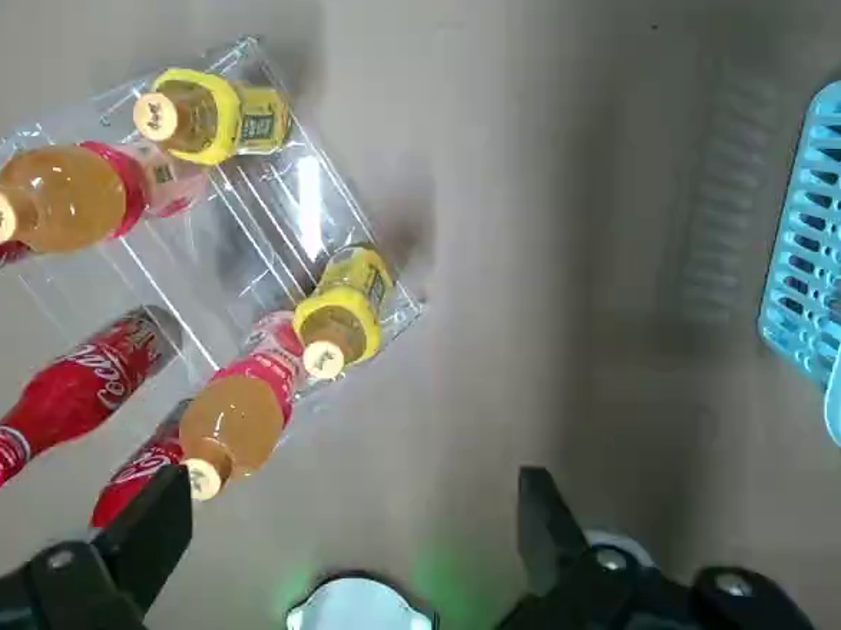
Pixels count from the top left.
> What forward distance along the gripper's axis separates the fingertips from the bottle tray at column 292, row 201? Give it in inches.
16.9 inches
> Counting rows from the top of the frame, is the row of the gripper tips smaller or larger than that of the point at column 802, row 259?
larger
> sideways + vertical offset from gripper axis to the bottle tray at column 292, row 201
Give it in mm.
97 millimeters left, then 93 millimeters up
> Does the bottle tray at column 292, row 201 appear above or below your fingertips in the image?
above
